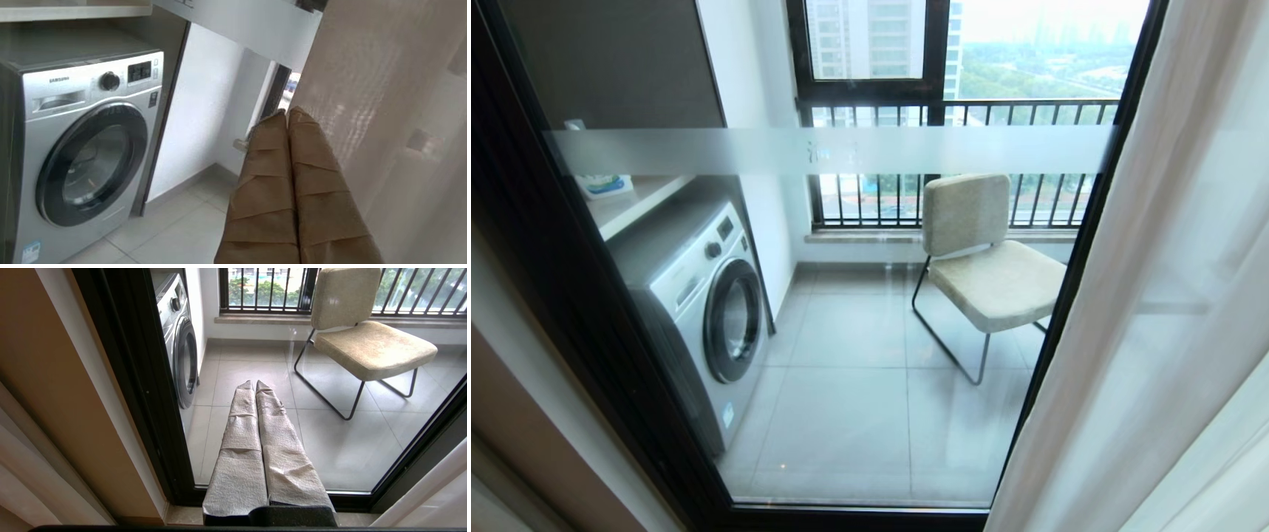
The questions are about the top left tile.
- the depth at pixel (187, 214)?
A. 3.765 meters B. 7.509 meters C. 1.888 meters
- C. 1.888 meters
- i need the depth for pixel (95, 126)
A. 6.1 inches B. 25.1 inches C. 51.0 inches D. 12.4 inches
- C. 51.0 inches
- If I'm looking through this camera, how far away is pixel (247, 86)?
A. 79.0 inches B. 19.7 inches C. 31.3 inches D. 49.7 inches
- A. 79.0 inches
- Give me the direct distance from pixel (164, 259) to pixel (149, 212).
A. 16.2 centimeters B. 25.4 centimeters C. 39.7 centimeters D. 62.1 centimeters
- B. 25.4 centimeters
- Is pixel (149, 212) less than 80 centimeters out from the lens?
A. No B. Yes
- A. No
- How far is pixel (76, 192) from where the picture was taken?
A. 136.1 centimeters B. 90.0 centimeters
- A. 136.1 centimeters
